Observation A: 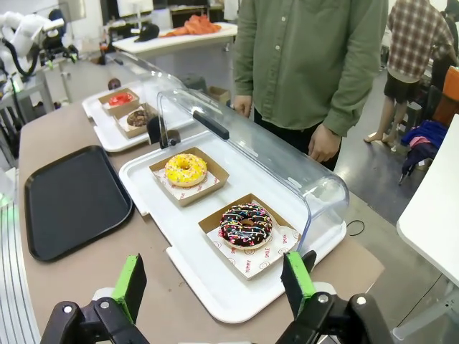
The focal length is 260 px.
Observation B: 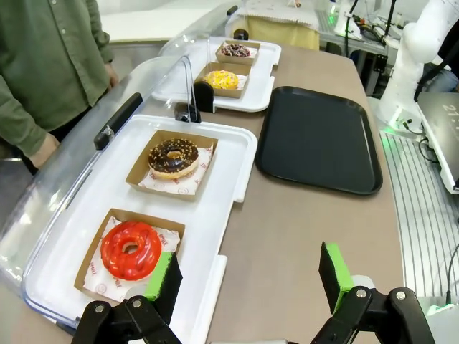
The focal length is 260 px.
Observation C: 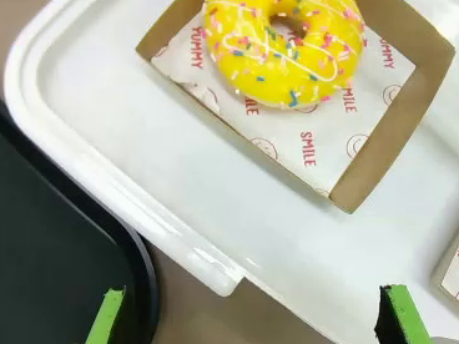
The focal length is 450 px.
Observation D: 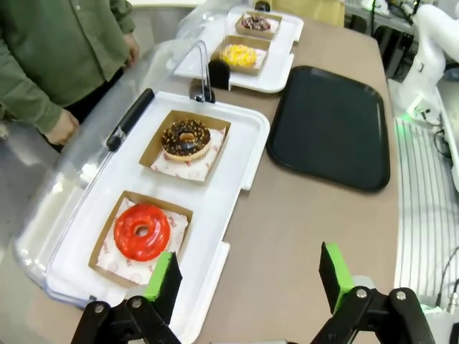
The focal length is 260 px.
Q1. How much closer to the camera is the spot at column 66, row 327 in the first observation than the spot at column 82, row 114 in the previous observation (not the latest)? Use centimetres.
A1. 18.1

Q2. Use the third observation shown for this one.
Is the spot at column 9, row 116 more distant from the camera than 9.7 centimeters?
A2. Yes.

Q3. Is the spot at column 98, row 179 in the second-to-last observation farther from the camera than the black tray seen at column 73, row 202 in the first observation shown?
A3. No.

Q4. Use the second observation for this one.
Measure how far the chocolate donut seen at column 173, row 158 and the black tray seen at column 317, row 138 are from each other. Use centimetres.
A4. 31.8

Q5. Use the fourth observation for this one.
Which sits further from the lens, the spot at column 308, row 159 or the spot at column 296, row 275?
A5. spot at column 308, row 159

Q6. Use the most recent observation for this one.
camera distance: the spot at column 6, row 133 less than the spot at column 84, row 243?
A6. No.

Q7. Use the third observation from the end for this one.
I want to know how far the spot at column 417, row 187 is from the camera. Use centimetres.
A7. 64.4

